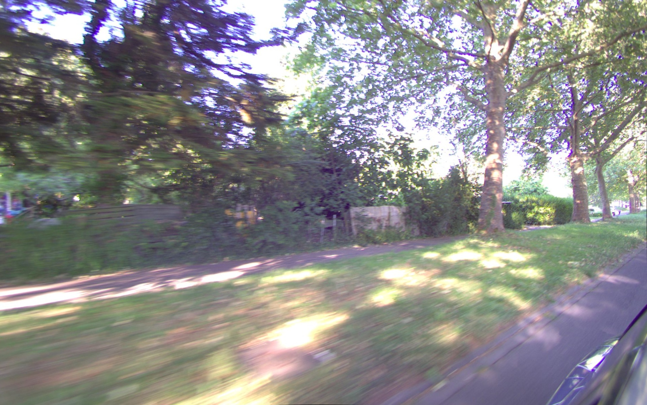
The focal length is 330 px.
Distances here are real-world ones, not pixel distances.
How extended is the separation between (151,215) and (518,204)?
28.5 meters

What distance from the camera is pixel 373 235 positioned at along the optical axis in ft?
49.9

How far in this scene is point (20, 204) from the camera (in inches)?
785

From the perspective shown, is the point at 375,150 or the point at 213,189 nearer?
the point at 213,189

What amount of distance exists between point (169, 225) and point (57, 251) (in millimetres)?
2884

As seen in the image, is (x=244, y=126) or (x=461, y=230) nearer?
(x=244, y=126)

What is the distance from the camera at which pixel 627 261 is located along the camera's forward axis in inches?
333

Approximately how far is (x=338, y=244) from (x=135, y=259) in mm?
7673

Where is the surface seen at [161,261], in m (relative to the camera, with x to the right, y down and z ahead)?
(-4.50, 1.72, 9.56)

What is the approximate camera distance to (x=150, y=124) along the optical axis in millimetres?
10139

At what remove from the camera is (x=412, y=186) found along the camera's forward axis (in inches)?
791

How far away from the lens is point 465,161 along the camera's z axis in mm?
24442

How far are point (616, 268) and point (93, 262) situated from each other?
12.4m

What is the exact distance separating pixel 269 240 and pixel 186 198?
3060mm

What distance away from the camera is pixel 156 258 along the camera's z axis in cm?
955

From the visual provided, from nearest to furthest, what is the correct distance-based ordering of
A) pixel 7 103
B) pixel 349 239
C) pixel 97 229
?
1. pixel 97 229
2. pixel 7 103
3. pixel 349 239

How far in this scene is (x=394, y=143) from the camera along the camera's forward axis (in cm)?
1781

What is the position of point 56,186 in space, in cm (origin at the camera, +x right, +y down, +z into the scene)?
(-1098, -47, 1395)

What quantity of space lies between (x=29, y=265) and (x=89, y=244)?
3.95 ft

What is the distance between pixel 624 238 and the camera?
12.0m

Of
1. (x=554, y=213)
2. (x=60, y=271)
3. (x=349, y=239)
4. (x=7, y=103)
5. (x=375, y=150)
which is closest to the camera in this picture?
(x=60, y=271)

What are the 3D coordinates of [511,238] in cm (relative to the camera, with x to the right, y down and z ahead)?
(631, 126, 1100)
